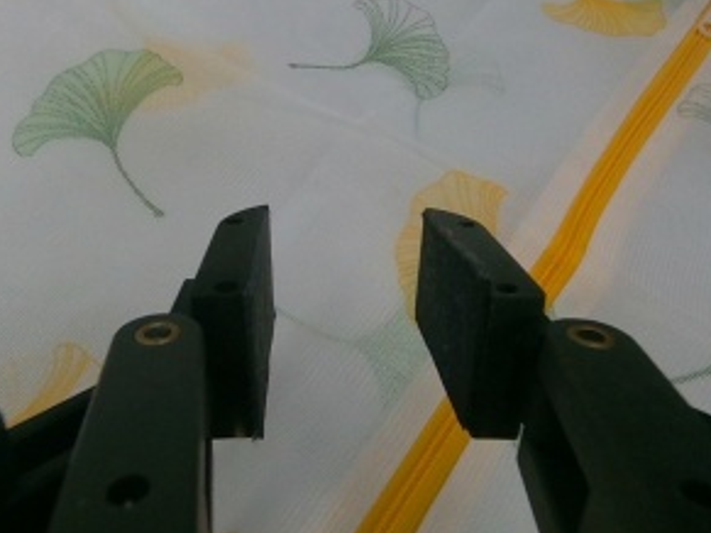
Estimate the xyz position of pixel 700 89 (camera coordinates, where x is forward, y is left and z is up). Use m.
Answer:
(0.213, -0.131, 0.068)

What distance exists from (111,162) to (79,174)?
0.033 ft

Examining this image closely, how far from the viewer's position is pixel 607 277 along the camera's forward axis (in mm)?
170

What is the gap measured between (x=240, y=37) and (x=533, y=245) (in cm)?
12.6

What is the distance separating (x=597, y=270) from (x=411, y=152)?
69mm

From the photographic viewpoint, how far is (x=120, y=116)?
168 millimetres

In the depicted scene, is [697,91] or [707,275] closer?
[707,275]

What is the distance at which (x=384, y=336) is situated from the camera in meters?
0.149

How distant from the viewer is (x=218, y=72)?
0.182 meters

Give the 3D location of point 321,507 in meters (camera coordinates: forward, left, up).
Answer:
(0.127, 0.008, -0.058)

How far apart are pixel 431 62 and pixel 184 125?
9.3cm

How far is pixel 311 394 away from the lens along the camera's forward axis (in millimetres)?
139

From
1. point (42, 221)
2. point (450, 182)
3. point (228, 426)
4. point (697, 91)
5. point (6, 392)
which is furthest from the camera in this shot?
point (697, 91)

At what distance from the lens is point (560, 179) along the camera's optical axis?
184 millimetres

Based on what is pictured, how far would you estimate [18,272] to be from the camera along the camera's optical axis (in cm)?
13.9

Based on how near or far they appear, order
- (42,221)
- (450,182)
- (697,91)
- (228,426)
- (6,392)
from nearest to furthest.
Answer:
(228,426) < (6,392) < (42,221) < (450,182) < (697,91)

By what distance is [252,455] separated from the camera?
0.130 metres

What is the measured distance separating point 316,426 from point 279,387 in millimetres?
14

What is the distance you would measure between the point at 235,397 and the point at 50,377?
0.077 m

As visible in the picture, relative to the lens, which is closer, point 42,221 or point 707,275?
point 42,221

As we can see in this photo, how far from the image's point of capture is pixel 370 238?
0.533ft

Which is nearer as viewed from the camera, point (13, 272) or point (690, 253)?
point (13, 272)

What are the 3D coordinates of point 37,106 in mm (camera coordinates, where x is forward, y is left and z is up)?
(164, 104, 52)
